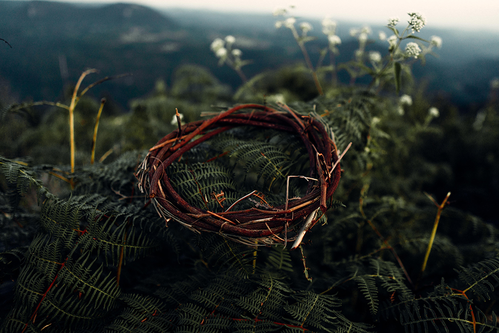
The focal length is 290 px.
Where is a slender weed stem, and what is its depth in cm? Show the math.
Position in the image: (72, 113)
Endpoints: (71, 172), (85, 70)
Apparent size = √((85 − 71)² + (172 − 70)²) = 103 px
Physical size ≈ 17.2 cm
Depth = focal length × physical size ÷ apparent size = 290 × 17.2 ÷ 103 = 48.4 cm
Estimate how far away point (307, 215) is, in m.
0.318
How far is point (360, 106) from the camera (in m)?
0.561
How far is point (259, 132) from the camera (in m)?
0.480
